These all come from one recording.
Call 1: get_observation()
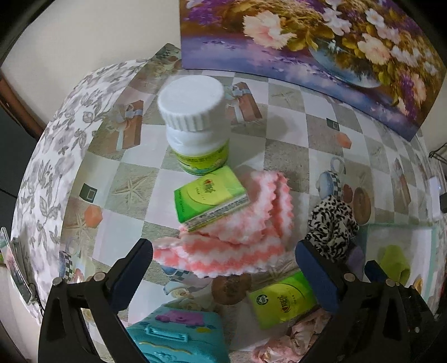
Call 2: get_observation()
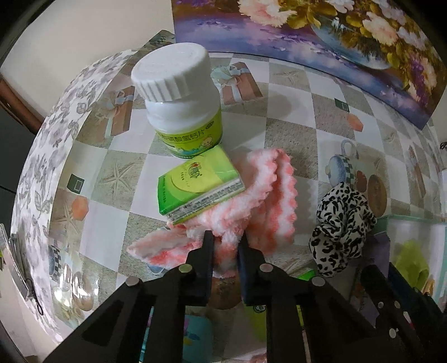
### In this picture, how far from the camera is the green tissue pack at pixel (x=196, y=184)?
~12.0 centimeters.

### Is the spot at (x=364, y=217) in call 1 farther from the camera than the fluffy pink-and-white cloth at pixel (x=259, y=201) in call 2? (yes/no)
Yes.

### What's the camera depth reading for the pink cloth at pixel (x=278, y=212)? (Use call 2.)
~13.0 centimeters.

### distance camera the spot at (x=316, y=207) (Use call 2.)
~15.1 centimeters.

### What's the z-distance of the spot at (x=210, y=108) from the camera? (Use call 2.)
~11.0 centimeters.

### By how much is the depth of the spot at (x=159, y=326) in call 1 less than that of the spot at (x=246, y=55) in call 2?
13.3 centimeters.

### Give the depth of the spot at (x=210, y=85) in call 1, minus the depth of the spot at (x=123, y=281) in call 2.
-2.9 centimeters.

